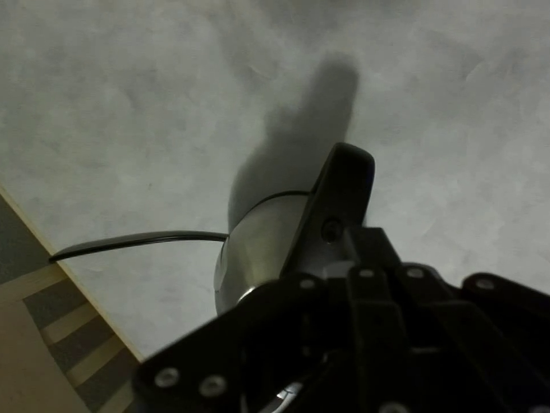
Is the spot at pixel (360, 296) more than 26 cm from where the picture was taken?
no

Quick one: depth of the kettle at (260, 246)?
approximately 34 cm

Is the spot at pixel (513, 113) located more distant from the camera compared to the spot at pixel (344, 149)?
yes

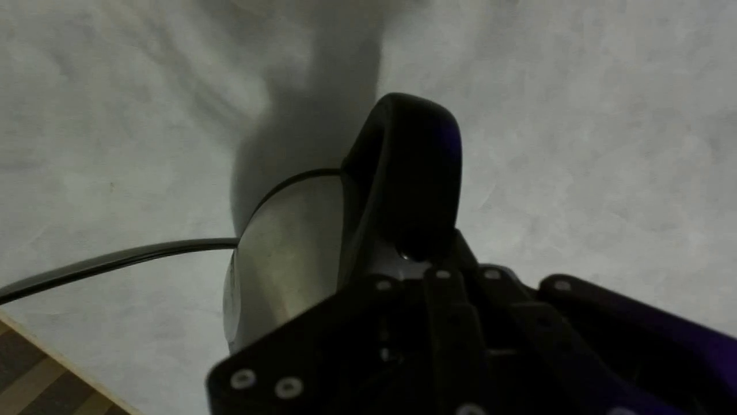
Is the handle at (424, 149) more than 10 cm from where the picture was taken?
yes

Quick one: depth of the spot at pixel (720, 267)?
approximately 47 cm

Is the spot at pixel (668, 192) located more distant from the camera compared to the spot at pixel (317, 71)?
yes

